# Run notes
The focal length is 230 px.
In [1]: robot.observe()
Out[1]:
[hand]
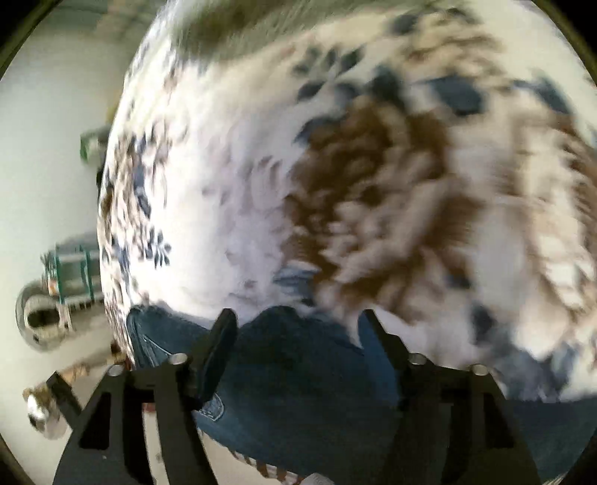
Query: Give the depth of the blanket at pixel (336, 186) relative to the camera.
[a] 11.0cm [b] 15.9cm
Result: b
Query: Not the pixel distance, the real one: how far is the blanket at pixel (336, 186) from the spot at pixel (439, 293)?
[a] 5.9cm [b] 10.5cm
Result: b
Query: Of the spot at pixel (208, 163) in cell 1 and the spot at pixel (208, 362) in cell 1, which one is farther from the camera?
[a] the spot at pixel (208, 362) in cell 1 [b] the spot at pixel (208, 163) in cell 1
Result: b
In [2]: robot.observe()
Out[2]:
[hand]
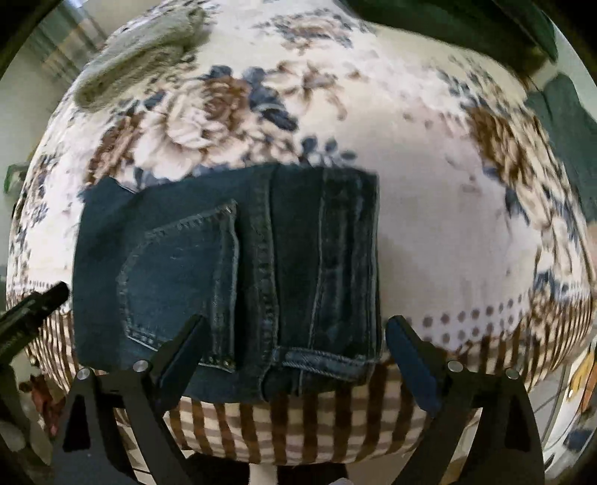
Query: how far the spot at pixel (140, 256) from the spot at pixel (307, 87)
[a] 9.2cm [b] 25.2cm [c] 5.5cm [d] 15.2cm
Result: b
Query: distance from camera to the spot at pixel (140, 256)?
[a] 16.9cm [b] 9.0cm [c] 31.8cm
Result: a
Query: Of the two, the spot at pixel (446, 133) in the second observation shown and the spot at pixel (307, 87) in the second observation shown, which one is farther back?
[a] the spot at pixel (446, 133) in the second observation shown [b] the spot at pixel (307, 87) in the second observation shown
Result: b
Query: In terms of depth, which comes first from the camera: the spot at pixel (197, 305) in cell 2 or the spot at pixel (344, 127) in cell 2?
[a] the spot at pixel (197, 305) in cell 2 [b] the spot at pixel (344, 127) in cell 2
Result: a
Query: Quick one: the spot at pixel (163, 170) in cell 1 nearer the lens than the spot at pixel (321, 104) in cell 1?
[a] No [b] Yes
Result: a
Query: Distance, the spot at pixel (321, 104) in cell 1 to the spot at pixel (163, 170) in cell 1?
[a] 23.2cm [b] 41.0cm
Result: a
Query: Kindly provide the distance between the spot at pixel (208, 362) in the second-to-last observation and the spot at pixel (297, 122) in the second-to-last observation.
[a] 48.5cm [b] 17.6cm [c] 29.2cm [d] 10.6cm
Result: b
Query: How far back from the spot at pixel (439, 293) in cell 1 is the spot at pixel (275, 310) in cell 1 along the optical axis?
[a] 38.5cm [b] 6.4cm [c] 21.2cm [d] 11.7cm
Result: b
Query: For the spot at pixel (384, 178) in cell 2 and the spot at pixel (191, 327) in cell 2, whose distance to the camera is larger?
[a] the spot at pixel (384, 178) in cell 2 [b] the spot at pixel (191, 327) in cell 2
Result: a
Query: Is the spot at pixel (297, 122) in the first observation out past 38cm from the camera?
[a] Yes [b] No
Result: b
